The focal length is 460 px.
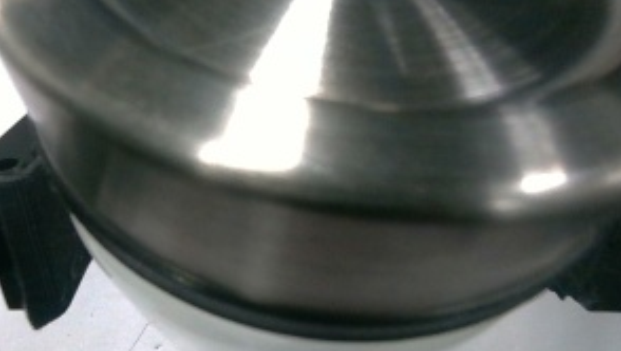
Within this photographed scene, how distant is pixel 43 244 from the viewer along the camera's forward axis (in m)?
0.076

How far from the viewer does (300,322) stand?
0.219 ft

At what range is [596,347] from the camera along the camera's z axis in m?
0.196

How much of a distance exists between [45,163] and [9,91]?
18.9cm

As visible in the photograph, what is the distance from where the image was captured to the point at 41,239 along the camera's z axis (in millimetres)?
75

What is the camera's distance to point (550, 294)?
204 millimetres

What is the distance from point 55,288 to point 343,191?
0.060 metres

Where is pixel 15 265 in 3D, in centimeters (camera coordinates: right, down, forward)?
(-5.1, 1.6, 7.5)

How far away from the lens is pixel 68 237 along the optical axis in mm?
82

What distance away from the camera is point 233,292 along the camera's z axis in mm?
65

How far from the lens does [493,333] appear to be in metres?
0.194

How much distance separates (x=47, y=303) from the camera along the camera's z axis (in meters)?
0.080

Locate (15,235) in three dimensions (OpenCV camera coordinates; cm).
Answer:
(-4.9, 1.0, 7.2)

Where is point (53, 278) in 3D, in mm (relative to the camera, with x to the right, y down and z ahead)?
(-46, 18, 79)
